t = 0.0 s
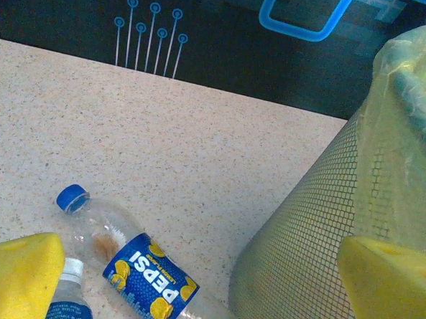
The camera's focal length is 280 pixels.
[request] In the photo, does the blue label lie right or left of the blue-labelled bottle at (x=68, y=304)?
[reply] right
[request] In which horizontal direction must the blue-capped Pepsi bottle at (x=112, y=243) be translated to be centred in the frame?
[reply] right
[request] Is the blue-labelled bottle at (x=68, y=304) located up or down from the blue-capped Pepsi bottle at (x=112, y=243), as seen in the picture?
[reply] down
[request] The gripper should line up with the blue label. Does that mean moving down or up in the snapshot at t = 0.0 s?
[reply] down
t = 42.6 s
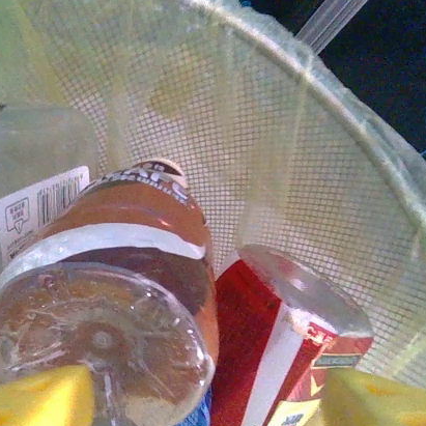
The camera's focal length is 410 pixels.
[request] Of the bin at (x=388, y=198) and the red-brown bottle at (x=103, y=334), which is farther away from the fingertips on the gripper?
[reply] the bin
